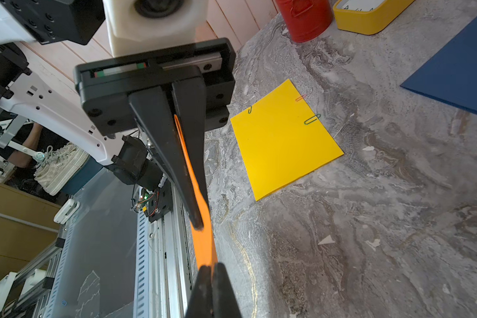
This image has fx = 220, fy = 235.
Input: Width of the yellow document greater than 20 cm?
a) No
b) Yes
Output: a
